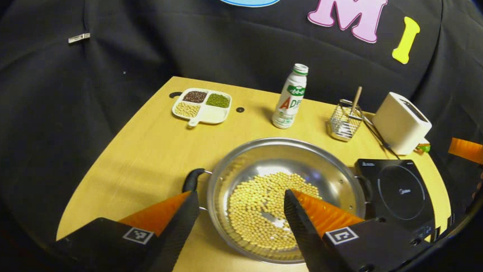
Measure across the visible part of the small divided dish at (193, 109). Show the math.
True size: about 17.4 cm
Edges: (172, 107), (230, 107)
Size in pixels = 230 - 172 = 58 px
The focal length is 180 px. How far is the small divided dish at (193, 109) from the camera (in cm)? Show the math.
Distance = focal length * true size / size in pixels = 180 * 17.4 / 58 = 54.0 cm
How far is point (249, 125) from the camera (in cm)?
50.6
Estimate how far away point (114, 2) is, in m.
0.468
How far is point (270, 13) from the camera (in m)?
0.592
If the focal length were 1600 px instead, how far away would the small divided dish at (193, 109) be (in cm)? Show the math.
Distance = focal length * true size / size in pixels = 1600 * 17.4 / 58 = 480.0 cm
